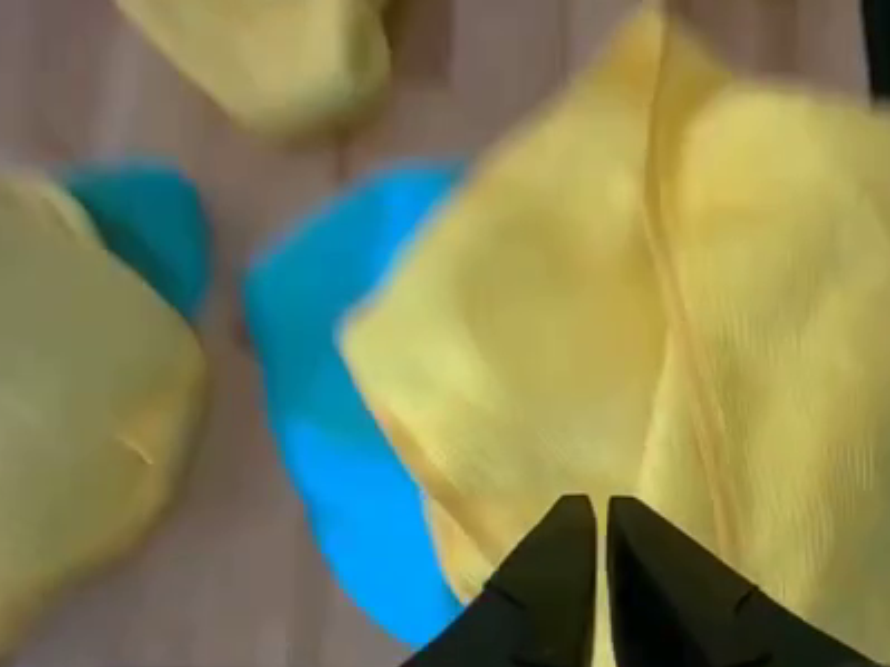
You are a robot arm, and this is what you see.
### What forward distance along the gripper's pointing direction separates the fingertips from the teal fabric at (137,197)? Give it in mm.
170 millimeters

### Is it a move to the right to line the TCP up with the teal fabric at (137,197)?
no

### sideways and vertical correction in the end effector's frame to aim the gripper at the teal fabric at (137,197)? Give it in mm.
left 155 millimeters and up 39 millimeters

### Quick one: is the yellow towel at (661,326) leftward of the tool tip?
no

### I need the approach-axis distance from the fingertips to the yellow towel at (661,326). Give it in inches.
3.5 inches

